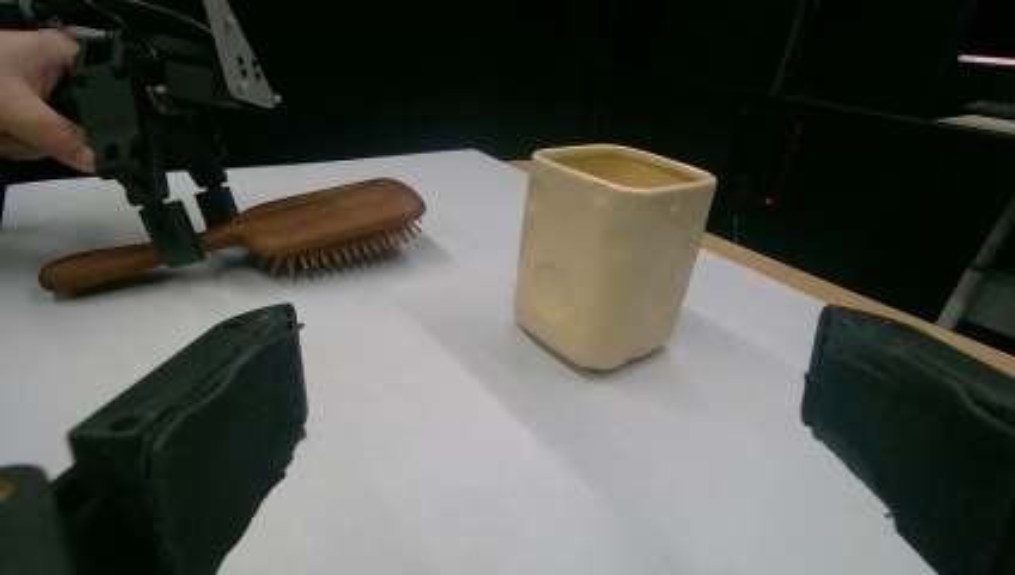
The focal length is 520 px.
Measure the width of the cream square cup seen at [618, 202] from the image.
97 mm
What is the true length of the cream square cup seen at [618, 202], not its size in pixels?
136 mm
